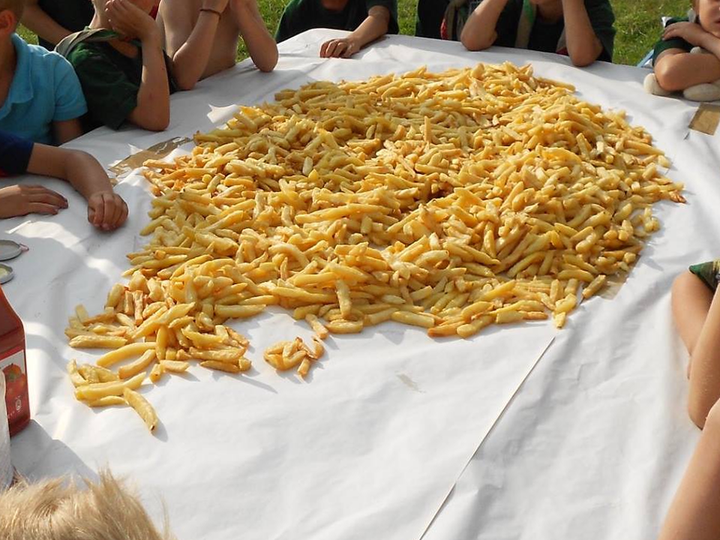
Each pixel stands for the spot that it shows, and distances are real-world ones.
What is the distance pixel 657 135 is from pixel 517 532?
93.4 inches

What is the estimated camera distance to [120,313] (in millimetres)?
2397

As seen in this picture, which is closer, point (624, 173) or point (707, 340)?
point (707, 340)

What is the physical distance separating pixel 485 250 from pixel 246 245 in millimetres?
684

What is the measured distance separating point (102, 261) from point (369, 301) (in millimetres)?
774

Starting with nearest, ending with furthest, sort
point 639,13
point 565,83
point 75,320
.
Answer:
point 75,320, point 565,83, point 639,13

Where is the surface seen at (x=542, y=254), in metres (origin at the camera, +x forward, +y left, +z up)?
(2.78, -0.52, 0.05)

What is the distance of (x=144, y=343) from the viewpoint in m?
2.27

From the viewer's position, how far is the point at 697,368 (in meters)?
2.19

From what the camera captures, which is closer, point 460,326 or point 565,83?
point 460,326

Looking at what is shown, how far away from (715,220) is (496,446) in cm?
146

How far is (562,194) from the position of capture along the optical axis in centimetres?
303

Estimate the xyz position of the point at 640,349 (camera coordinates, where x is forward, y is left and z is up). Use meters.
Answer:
(2.45, -0.69, -0.19)

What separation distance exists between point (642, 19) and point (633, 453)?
8310 mm

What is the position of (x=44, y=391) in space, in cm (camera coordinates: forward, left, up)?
(210, 72, -28)

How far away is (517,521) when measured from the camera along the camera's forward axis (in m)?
1.89

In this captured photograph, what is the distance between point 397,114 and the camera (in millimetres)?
3695

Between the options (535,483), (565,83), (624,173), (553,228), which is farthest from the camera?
(565,83)

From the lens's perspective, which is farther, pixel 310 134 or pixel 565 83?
pixel 565 83

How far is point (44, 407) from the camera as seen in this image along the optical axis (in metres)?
2.05

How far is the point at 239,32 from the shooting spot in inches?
172

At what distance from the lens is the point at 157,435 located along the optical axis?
2.02 meters

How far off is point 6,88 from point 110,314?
1523 mm
